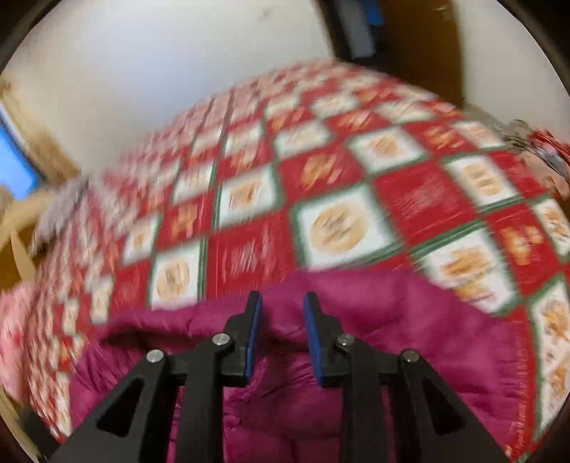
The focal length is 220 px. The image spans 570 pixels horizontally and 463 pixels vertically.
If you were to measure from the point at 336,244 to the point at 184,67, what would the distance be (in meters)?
1.92

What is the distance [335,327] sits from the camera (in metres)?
0.09

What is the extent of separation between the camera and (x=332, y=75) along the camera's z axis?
1.573 ft

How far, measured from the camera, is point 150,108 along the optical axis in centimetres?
135.9

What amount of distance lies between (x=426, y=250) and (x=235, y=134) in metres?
0.41

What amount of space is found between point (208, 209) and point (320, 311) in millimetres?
232

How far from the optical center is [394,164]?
0.22 m

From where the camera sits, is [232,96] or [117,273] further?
[232,96]

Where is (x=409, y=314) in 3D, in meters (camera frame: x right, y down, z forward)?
(0.079, 0.043, 0.110)

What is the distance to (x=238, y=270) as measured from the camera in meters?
0.21

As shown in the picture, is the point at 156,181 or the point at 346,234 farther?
the point at 156,181

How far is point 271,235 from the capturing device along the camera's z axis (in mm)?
220

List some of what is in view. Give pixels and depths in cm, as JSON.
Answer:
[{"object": "jacket", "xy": [410, 321], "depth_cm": 10.8}]

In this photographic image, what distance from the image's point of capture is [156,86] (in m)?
1.23

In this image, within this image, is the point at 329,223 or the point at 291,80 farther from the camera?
the point at 291,80

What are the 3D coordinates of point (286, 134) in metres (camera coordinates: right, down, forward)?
(0.013, -0.181, 0.333)

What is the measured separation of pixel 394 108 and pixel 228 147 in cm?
31.4

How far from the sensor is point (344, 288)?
0.13 meters
